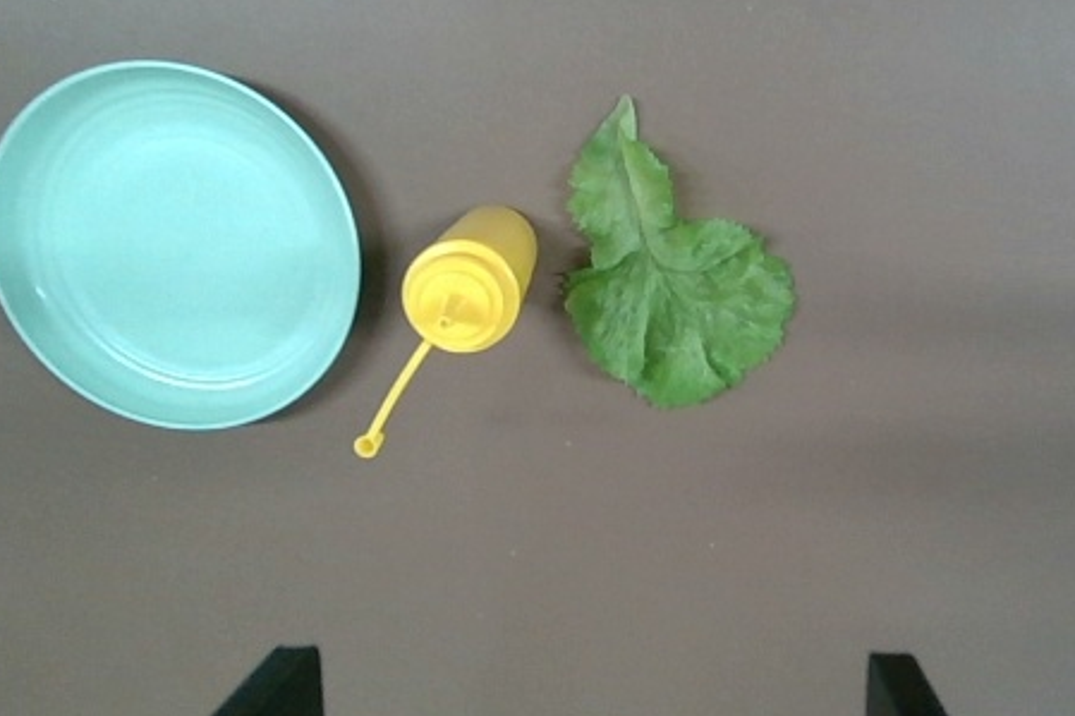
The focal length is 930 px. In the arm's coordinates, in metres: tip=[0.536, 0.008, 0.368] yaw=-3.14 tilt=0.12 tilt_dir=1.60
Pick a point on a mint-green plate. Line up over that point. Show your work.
Mint-green plate: at (171, 250)
Going straight down, the gripper lands at: (634, 296)
Gap right in the picture ≈ -0.256 m
Gap up in the picture ≈ 0.027 m
Picture right, in the arm's axes = (cos(yaw), sin(yaw)) = (cos(-3.14), sin(-3.14)) = (-1.000, -0.002)
Picture up, in the arm's axes = (-sin(yaw), cos(yaw)) = (0.002, -1.000)
Move = gap right × picture right + gap up × picture up = -0.256 × (-1.000, -0.002) + 0.027 × (0.002, -1.000) = (0.256, -0.026) m
Goal = tip + move = (0.536, 0.008) + (0.256, -0.026) = (0.792, -0.018) m
Length of the move = √(0.256² + (-0.026)²) = 0.257 m
Lined up before the move (within 0.02 m)? 0.257 ≥ 0.02, so no
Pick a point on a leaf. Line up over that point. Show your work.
Leaf: at (676, 302)
Going straight down, the gripper lands at: (634, 296)
Gap right in the picture ≈ 0.022 m
Gap up in the picture ≈ -0.005 m
Picture right, in the arm's axes = (cos(yaw), sin(yaw)) = (cos(-3.14), sin(-3.14)) = (-1.000, -0.002)
Picture up, in the arm's axes = (-sin(yaw), cos(yaw)) = (0.002, -1.000)
Move = gap right × picture right + gap up × picture up = 0.022 × (-1.000, -0.002) + (-0.005) × (0.002, -1.000) = (-0.022, 0.005) m
Goal = tip + move = (0.536, 0.008) + (-0.022, 0.005) = (0.514, 0.013) m
Length of the move = √((-0.022)² + 0.005²) = 0.023 m
Lined up before the move (within 0.02 m)? 0.023 ≥ 0.02, so no
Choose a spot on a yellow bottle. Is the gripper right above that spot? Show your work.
Yellow bottle: at (463, 286)
Going straight down, the gripper lands at: (634, 296)
Gap right in the picture ≈ -0.065 m
Gap up in the picture ≈ 0.031 m
Picture right, in the arm's axes = (cos(yaw), sin(yaw)) = (cos(-3.14), sin(-3.14)) = (-1.000, -0.002)
Picture up, in the arm's axes = (-sin(yaw), cos(yaw)) = (0.002, -1.000)
Move = gap right × picture right + gap up × picture up = -0.065 × (-1.000, -0.002) + 0.031 × (0.002, -1.000) = (0.065, -0.031) m
Goal = tip + move = (0.536, 0.008) + (0.065, -0.031) = (0.601, -0.023) m
Length of the move = √(0.065² + (-0.031)²) = 0.072 m
Lined up (within 0.02 m)? 0.072 ≥ 0.02, so no
